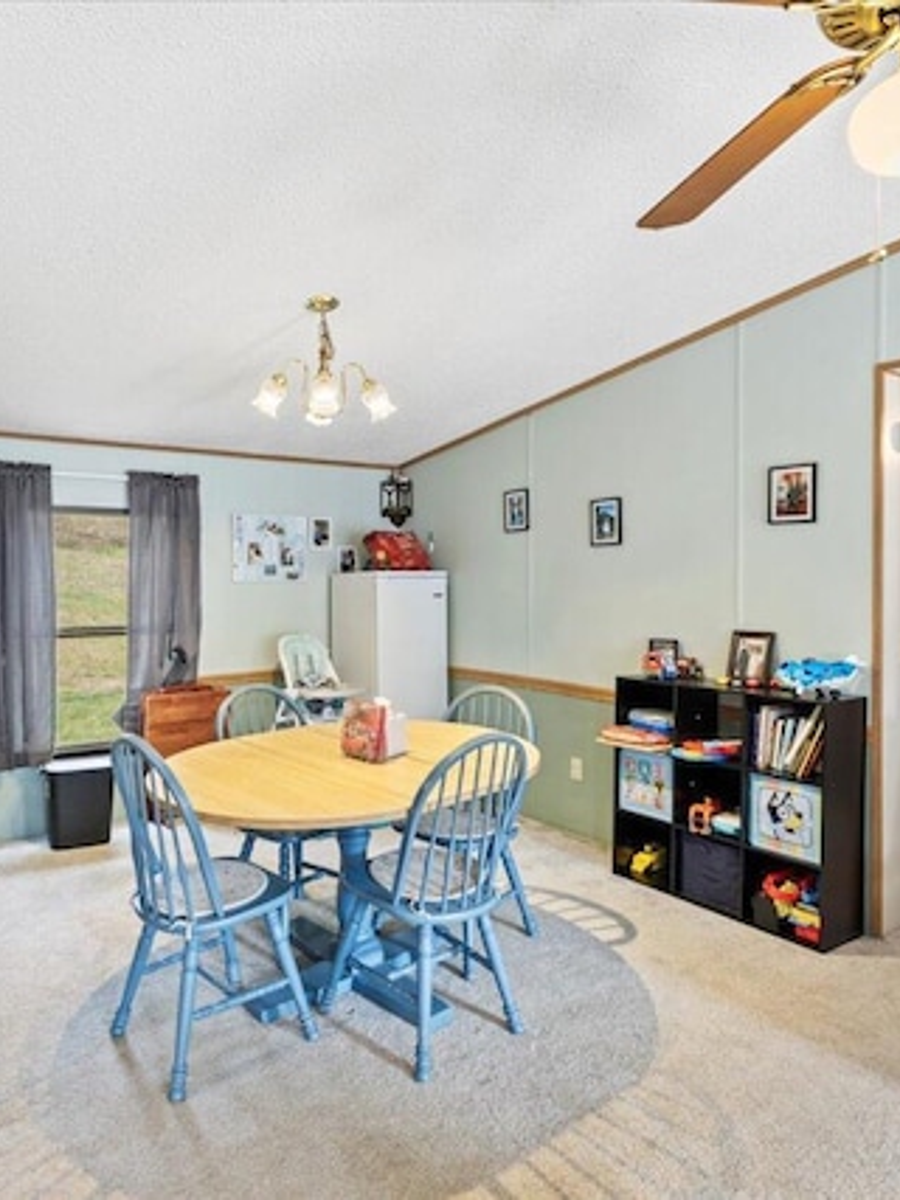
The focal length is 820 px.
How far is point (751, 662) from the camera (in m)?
3.49
